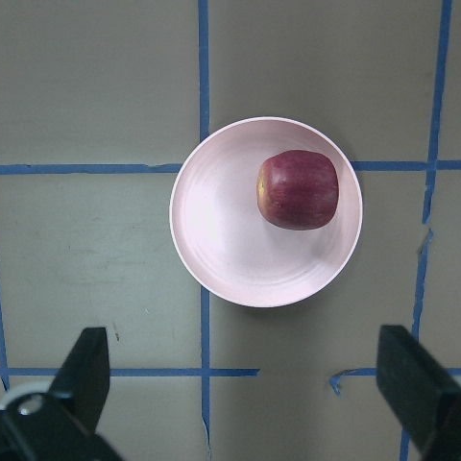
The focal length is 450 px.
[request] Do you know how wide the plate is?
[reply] 0.196 m
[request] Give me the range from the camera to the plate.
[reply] 0.485 m
